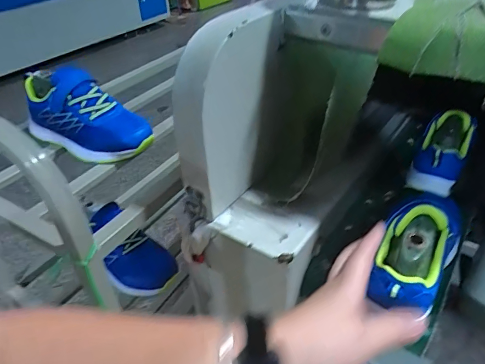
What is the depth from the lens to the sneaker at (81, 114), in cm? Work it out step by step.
Edges: (24, 75), (153, 139)
True span across the line of sight ≈ 18.7 cm
Span in pixels = √((153 − 24)² + (139 − 75)²) = 144 px
Focal length ≈ 380 px
Distance = focal length × true span / span in pixels = 380 × 18.7 / 144 = 49.3 cm
